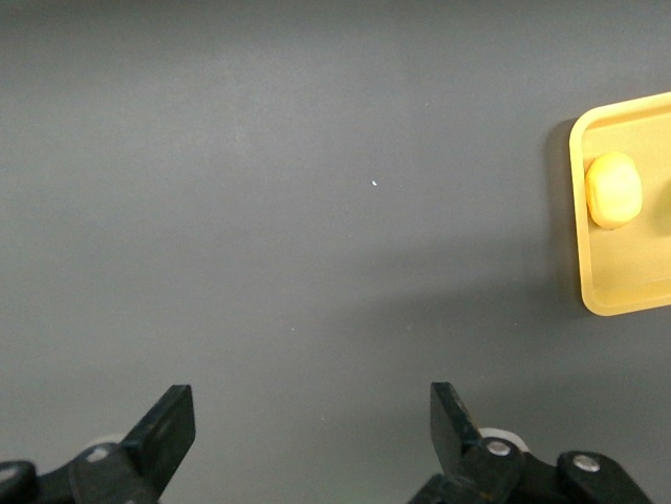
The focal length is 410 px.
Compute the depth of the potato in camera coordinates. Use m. 0.472
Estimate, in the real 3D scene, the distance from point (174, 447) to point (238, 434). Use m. 0.511
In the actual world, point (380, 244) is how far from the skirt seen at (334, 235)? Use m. No skirt visible
